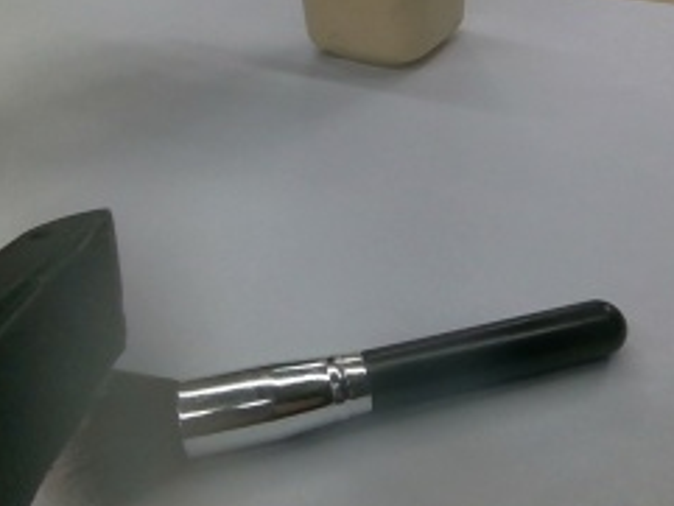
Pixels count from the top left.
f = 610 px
From the camera's viewpoint, on which side of the makeup brush @ <160, 420> is the brush handle @ <462, 362> not located: right or left?
left
Which way, right or left, would the makeup brush @ <160, 420> travel in the picture if someone kicked it straight away from the brush handle @ <462, 362>?
left
